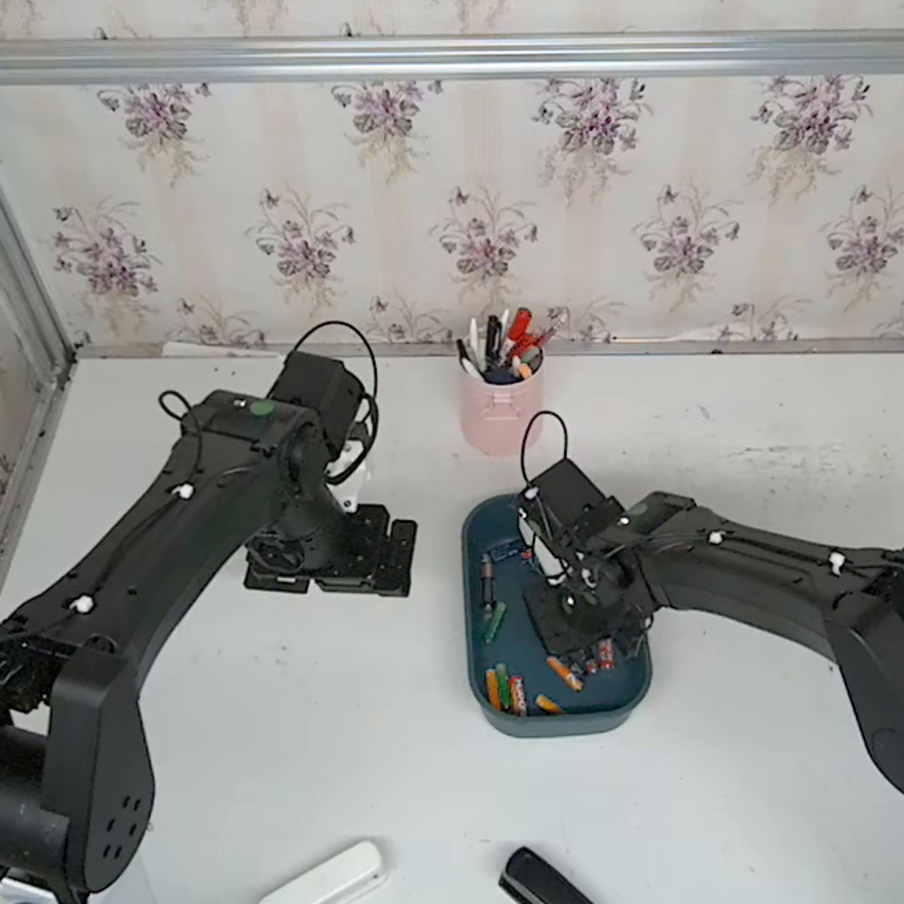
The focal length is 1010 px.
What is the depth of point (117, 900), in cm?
55.3
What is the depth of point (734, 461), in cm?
112.8
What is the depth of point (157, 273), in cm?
118.2
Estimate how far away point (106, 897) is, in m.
0.499
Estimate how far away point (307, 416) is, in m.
0.652
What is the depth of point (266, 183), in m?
1.100
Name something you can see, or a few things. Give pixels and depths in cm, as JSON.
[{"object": "black stapler", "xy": [553, 901], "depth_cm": 79.0}, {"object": "white oblong case", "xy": [315, 895], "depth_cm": 79.5}]
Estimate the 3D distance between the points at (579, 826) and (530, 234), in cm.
64.2
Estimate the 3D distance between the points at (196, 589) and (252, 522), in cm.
6.2
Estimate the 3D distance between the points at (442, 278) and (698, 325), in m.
0.326
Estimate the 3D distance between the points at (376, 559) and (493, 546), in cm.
26.7
